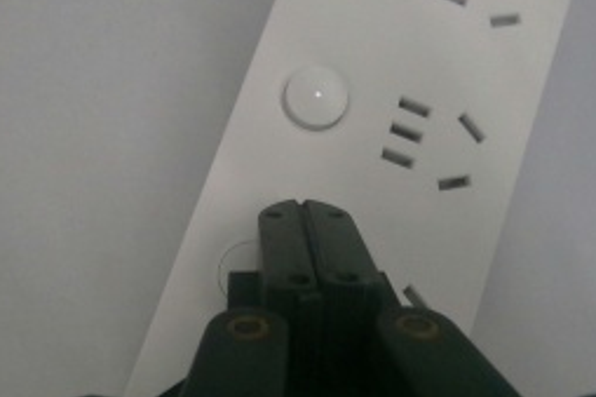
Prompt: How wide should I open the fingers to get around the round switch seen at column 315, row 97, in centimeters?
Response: 1.4 cm or so.

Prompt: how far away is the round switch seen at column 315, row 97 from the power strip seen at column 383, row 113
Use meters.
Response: Looks like 0.016 m.

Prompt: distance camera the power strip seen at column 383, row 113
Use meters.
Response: It's about 0.116 m away.

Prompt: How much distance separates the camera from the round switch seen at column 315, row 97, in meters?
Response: Depth: 0.114 m.

